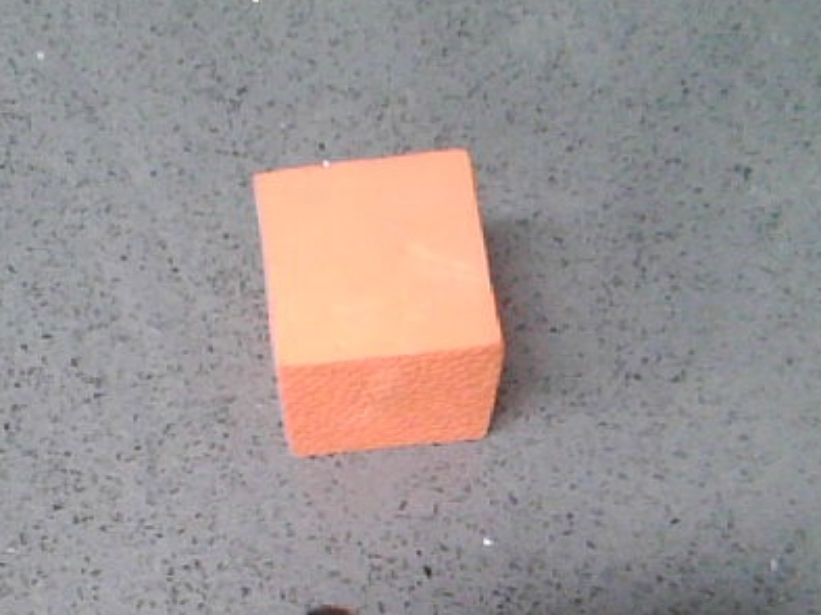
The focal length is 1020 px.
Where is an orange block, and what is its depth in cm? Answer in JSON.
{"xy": [378, 290], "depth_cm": 26.4}
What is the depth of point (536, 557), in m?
0.291
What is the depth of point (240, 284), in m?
0.339
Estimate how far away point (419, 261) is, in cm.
26.7
